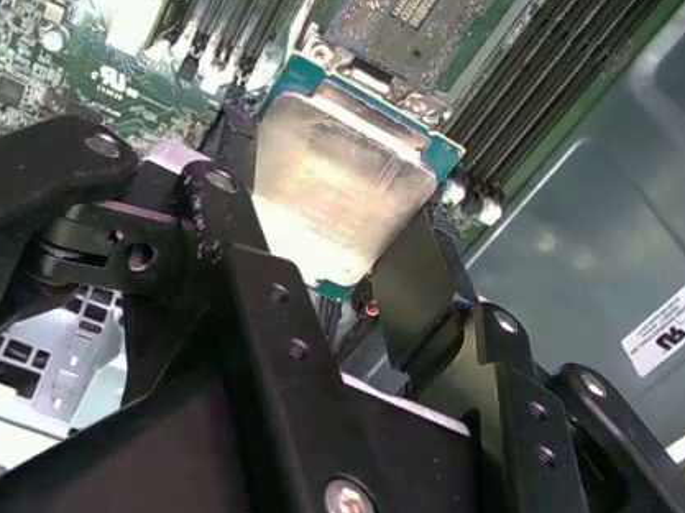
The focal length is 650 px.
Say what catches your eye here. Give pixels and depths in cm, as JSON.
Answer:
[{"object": "cpu", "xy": [339, 188], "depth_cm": 14.5}]

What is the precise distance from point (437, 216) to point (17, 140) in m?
0.093

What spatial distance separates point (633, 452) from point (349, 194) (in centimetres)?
7.4

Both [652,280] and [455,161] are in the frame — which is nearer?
[455,161]

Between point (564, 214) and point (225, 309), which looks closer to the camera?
point (225, 309)

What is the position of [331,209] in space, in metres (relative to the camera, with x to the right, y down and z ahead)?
(-0.003, -0.011, 0.148)

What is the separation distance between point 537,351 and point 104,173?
20.2 cm

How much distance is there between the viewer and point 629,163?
0.253 metres

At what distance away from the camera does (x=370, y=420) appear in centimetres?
8.6

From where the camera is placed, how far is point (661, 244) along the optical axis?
22.6 cm

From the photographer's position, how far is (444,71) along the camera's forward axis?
0.875ft

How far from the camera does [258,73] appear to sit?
26.3 cm

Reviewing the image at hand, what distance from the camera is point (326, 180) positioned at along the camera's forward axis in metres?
0.143

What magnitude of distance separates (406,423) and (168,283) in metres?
0.044

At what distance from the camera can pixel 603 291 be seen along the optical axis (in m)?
0.240

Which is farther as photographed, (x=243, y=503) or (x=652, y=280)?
(x=652, y=280)

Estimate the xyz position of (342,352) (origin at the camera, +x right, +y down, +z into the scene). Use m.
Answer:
(-0.001, 0.056, 0.388)

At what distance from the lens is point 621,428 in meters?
0.109
